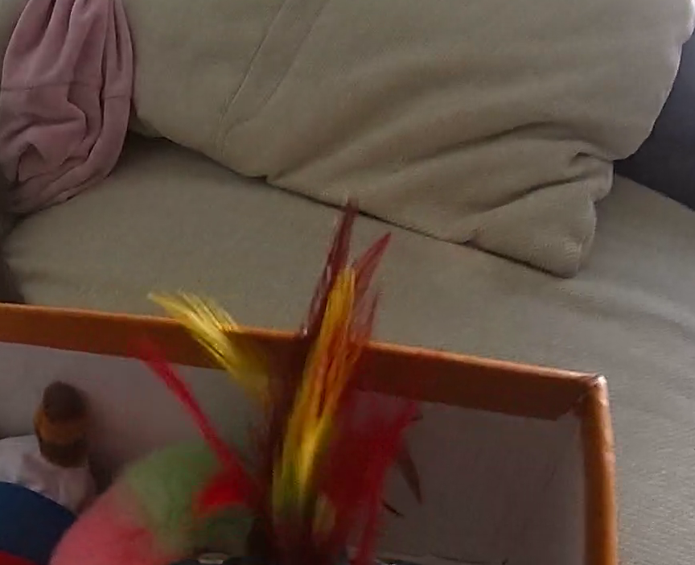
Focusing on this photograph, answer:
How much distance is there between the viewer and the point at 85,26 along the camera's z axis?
15.15 inches

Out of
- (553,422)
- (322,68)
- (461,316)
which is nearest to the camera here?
(553,422)

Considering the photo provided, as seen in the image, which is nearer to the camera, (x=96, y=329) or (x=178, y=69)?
(x=96, y=329)

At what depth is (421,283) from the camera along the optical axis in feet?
1.038

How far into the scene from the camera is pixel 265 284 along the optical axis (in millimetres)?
320

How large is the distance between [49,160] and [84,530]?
0.319 metres

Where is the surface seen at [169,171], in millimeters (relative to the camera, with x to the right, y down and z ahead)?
(-122, -81, 408)

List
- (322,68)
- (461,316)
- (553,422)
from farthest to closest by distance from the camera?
(322,68)
(461,316)
(553,422)

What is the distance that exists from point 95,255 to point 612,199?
33.7 centimetres

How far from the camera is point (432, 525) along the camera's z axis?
0.178 meters

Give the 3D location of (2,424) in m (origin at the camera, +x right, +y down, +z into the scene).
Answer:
(-0.127, 0.048, 0.192)

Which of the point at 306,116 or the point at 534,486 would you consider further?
the point at 306,116

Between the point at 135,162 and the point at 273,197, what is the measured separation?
0.124 metres

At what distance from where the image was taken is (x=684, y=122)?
15.56 inches

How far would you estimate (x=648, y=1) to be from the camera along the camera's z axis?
33.4cm

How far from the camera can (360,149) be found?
35.2cm

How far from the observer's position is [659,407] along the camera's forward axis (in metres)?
0.266

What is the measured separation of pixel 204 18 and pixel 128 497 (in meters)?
0.343

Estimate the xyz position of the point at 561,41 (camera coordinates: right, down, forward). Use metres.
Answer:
(0.130, -0.150, 0.332)

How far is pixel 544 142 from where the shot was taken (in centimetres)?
32.9

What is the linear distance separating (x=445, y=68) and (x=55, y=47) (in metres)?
0.269

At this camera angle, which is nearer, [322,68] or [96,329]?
[96,329]

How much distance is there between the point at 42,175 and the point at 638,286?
39.9 centimetres
